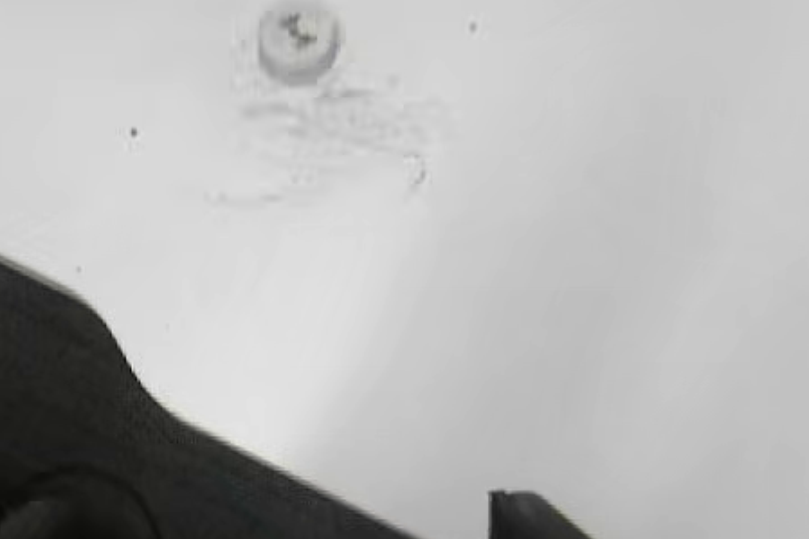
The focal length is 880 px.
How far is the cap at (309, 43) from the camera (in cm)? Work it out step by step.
Physical size ≈ 3.1 cm
Opposite edges: (258, 43), (339, 43)
Size in pixels = 339 − 258 = 81 px
Distance = focal length × physical size ÷ size in pixels = 880 × 3.1 ÷ 81 = 33.7 cm
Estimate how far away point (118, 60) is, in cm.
34.0
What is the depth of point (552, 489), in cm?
30.3
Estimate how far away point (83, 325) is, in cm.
113.0
